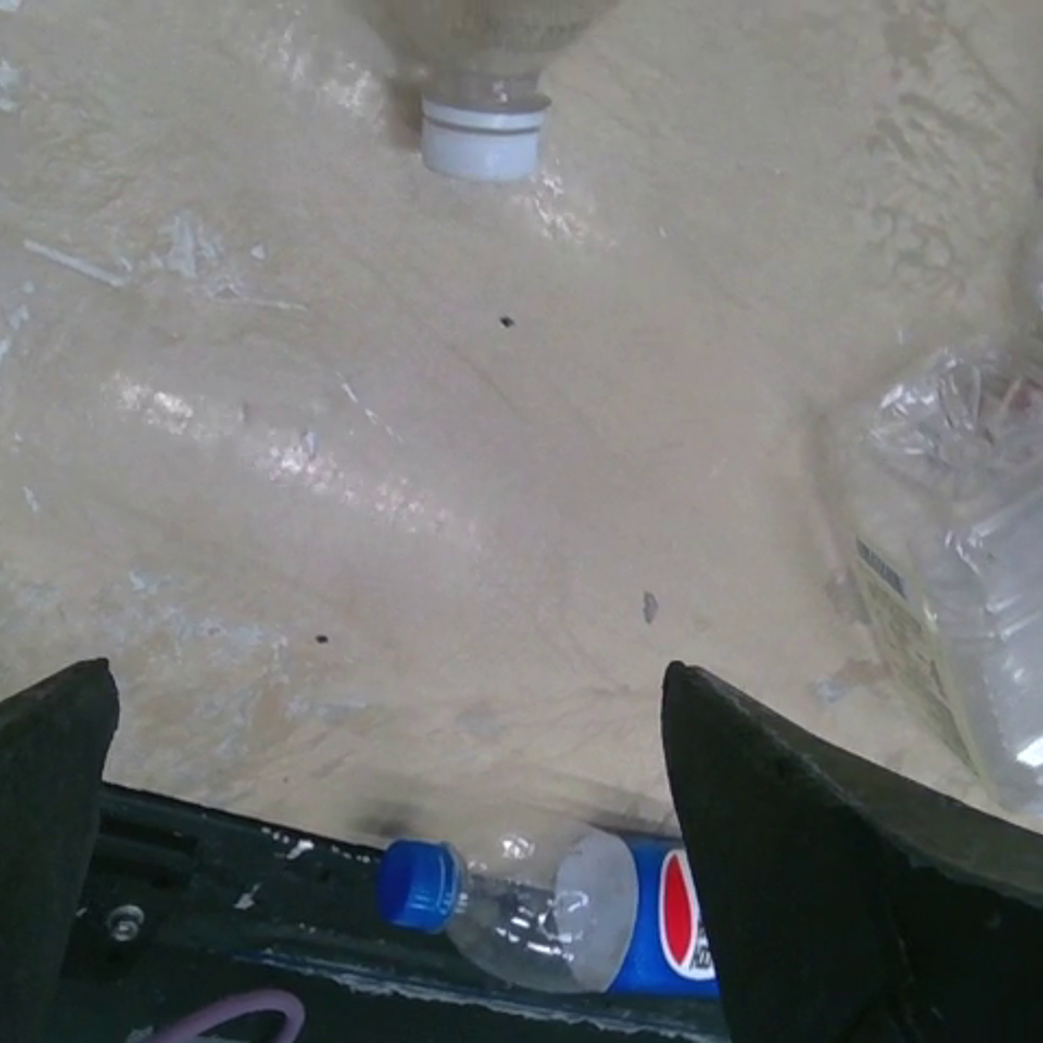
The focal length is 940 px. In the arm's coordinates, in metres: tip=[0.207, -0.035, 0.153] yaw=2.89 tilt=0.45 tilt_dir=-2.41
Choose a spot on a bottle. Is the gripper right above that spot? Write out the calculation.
Bottle: pixel (561, 902)
Going straight down, the gripper lands at: (275, 394)
Error right in the image ≈ 0.094 m
Error up in the image ≈ -0.204 m
Image right, in the arm's axes = (cos(yaw), sin(yaw)) = (cos(2.89), sin(2.89)) = (-0.969, 0.249)
Image up, in the arm's axes = (-sin(yaw), cos(yaw)) = (-0.249, -0.969)
Move = error right × image right + error up × image up = 0.094 × (-0.969, 0.249) + (-0.204) × (-0.249, -0.969) = (-0.040, 0.221) m
Target = tip + move = (0.207, -0.035) + (-0.040, 0.221) = (0.167, 0.186) m
Distance to move = √((-0.040)² + 0.221²) = 0.225 m
Lined up (within 0.02 m)? 0.225 ≥ 0.02, so no
